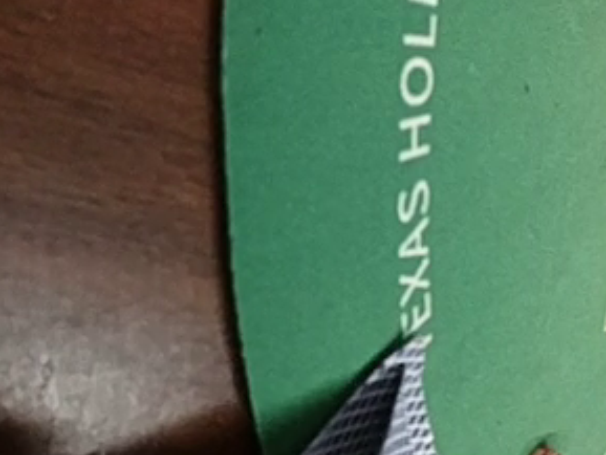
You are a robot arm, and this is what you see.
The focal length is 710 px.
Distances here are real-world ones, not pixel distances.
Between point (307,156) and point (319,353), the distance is 0.04 meters.
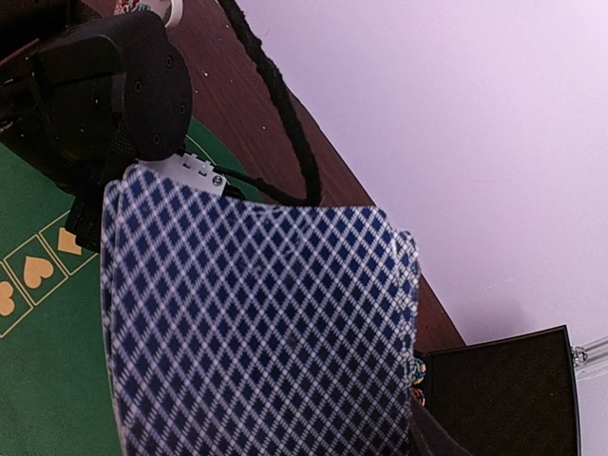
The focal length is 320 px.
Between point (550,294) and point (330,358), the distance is 0.56 meters.
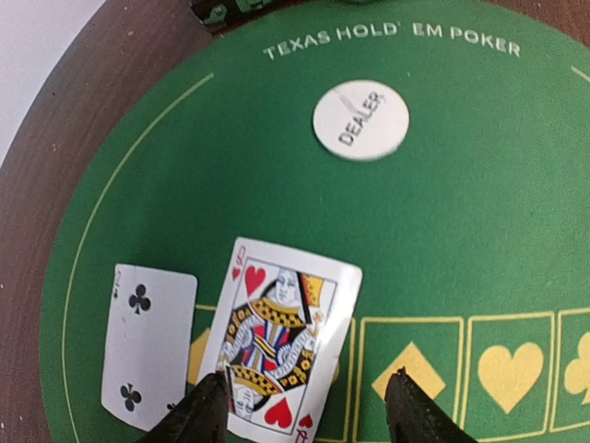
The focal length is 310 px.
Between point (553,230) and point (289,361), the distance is 0.13 meters.
